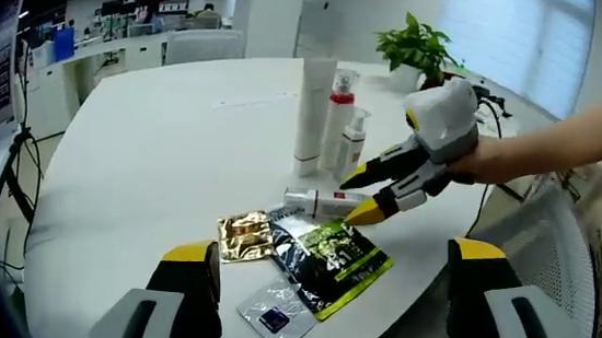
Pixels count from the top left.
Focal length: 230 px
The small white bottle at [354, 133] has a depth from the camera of 0.33 m.
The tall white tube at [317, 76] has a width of 0.04 m.
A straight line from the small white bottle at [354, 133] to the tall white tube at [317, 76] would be 0.10 m long.
